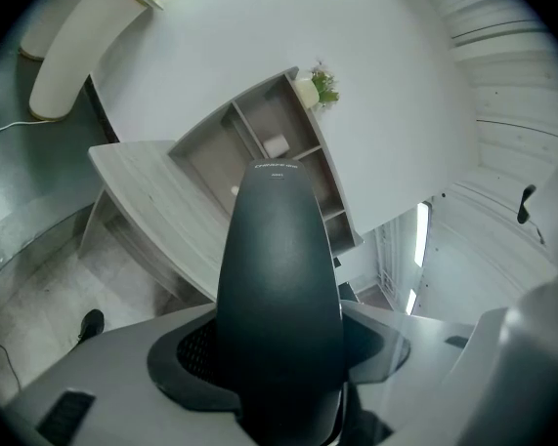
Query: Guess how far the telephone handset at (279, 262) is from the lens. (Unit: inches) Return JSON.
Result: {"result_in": 3.6}
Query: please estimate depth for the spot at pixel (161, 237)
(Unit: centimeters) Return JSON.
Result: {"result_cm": 34.6}
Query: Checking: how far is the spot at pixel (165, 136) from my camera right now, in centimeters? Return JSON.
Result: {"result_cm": 59.0}
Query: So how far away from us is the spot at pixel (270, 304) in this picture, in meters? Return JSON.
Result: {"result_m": 0.077}
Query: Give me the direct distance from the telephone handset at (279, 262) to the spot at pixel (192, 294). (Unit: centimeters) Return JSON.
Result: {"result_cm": 89.6}
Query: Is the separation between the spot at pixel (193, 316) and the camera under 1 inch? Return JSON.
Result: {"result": false}
